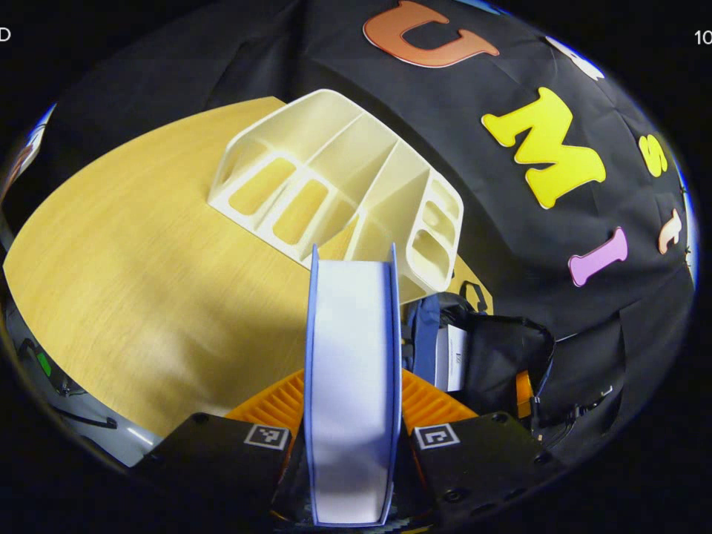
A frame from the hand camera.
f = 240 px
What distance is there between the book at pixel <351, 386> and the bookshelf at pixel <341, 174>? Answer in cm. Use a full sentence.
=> The straight-line distance between the book at pixel <351, 386> and the bookshelf at pixel <341, 174> is 42.2 centimeters.
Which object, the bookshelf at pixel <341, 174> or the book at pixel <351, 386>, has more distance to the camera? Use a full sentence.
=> Of the pair the bookshelf at pixel <341, 174> and the book at pixel <351, 386>, the one farther out is the bookshelf.
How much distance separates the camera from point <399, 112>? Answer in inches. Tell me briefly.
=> The camera is separated from point <399, 112> by 17.4 inches.
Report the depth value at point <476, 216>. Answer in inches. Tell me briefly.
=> The range from the camera to point <476, 216> is 23.4 inches.
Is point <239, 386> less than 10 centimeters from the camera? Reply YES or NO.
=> NO
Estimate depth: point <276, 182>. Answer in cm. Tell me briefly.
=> The camera is separated from point <276, 182> by 36.7 centimeters.
